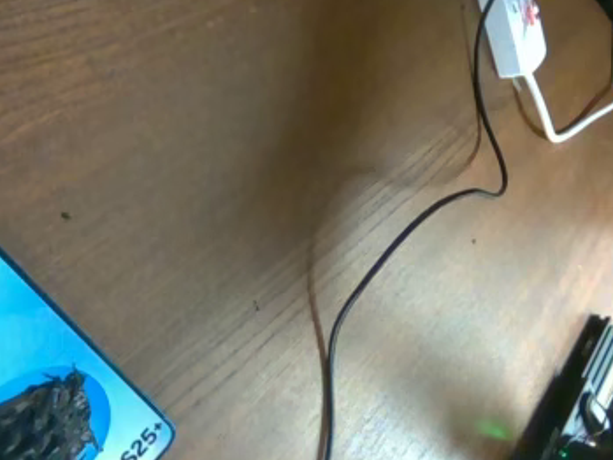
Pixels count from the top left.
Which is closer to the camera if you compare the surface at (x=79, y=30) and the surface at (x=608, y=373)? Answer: surface at (x=79, y=30)
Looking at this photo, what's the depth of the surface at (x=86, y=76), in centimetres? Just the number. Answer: 26.7
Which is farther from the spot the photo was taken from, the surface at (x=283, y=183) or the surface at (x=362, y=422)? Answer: surface at (x=362, y=422)
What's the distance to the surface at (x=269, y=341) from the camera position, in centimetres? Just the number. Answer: 34.3
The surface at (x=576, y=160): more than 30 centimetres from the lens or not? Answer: Yes
